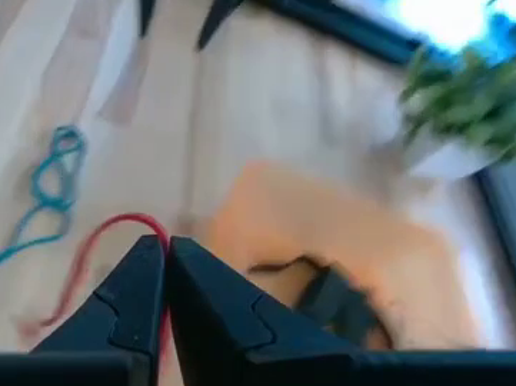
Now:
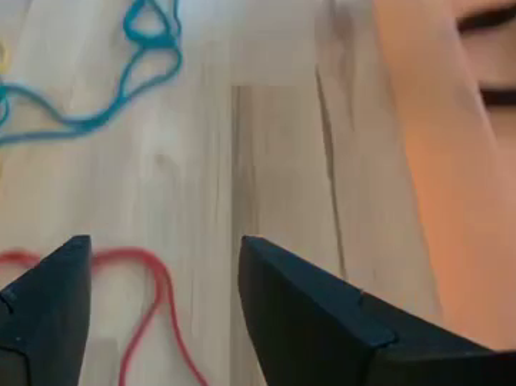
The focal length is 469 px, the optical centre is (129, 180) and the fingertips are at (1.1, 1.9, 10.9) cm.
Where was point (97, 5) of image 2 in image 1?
[13, 146]
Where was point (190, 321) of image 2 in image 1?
out of view
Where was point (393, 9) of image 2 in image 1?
[225, 232]
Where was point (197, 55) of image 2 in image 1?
[82, 226]
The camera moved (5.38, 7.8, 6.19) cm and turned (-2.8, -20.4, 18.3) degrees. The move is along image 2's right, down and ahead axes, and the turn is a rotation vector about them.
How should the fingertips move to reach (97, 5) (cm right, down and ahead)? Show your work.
Same point in image 1: (13, 146)
Lens distortion: small
Without the rotation = (13, 146) rotated by (2.8, 20.4, -18.3) degrees = (171, 135)
Parallax in y = 135 − 5 = 130 px
Pixels from centre = 135 − 180 = -45 px
Depth = (focal length × move down − pixels from centre × move ahead) / parallax = (469 × 7.8 − (-45) × 6.19) / 130 = (3658.2 − (-278.55)) / 130 = 3936.75 / 130 = 30.3 cm
Right of the camera = (x − centre x) × depth / focal length = (97 − 129) × 30.3 / 469 = -2.1 cm
Down from the camera = (y − centre y) × depth / focal length = (5 − 180) × 30.3 / 469 = -11.3 cm
Offset = (right, down, depth) − fingertips = (-2.1, -11.3, 30.3) − (1.1, 1.9, 10.9) = (-3.2, -13.2, 19.4) cm
Would the fingertips close on that exact spot? no
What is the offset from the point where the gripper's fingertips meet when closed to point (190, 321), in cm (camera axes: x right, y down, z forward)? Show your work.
Same point in image 1: out of view, so can't triangulate
Depth by eye ≈ 18.7 cm
Right of the camera = (x − centre x) × depth / focal length = (190 − 129) × 18.7 / 469 = 2.4 cm
Down from the camera = (y − centre y) × depth / focal length = (321 − 180) × 18.7 / 469 = 5.6 cm
Offset = (right, down, depth) − fingertips = (2.4, 5.6, 18.7) − (1.1, 1.9, 10.9) = (1.3, 3.7, 7.8) cm
Would the fingertips close on that exact spot? no
